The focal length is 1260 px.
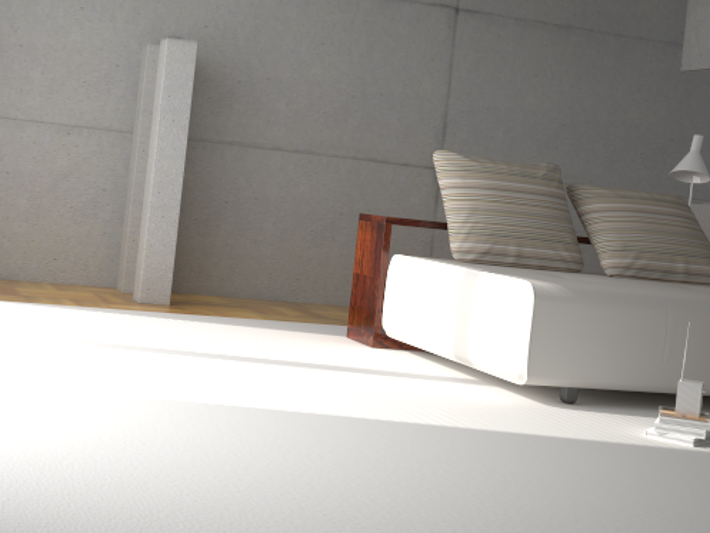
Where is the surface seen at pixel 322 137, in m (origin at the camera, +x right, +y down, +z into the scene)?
(-0.24, -0.94, 9.21)

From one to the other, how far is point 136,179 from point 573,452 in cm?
469

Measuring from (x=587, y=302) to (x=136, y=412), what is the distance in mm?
2167

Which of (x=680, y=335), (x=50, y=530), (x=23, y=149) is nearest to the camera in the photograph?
(x=50, y=530)

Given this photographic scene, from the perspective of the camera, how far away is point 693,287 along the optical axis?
6.83 m

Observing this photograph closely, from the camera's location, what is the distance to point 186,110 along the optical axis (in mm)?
7876

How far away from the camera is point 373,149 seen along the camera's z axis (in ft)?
30.7

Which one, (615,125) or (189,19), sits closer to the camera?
(189,19)

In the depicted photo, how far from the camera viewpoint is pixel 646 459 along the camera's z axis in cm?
449

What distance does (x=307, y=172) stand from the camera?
9.20 metres

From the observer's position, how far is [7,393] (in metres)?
4.32

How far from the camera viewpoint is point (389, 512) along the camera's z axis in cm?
330

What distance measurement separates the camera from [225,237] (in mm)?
9020

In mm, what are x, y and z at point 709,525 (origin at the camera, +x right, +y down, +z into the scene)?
(973, 708, 3584)

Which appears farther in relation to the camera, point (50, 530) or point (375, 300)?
point (375, 300)

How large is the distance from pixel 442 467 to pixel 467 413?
112 centimetres

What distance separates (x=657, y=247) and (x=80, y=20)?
416 cm

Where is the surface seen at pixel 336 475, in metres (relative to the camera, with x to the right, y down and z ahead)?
(-0.06, 0.59, 3.66)

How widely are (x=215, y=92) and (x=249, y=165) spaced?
58cm

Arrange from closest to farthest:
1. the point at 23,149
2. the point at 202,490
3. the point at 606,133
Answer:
1. the point at 202,490
2. the point at 23,149
3. the point at 606,133

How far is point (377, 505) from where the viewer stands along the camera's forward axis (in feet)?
11.0

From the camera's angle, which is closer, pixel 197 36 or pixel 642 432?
pixel 642 432

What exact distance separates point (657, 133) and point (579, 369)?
5156 mm
